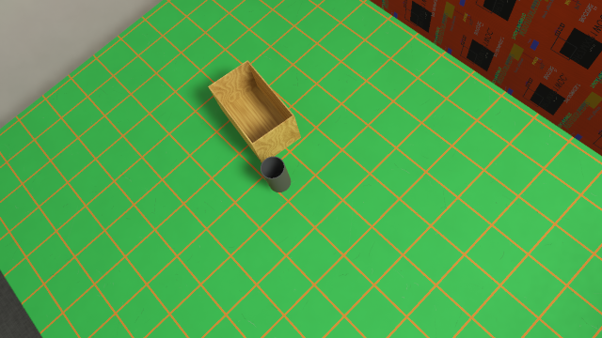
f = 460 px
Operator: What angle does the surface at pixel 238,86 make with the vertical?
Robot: 0 deg.
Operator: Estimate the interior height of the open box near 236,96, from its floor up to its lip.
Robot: 2.6in.
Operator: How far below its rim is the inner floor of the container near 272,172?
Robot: 2.1in.
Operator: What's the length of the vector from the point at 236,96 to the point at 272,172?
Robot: 5.8in.
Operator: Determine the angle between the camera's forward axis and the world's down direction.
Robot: 24 deg.
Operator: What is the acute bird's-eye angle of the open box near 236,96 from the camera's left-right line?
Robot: 55 deg.
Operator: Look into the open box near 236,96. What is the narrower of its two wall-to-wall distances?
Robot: 2.7in.
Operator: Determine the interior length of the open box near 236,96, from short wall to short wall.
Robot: 4.7in.
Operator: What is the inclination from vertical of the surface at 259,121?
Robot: 90 deg.
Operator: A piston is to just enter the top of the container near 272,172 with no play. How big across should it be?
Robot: 1.2in.
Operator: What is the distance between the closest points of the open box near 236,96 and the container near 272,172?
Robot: 0.9in.
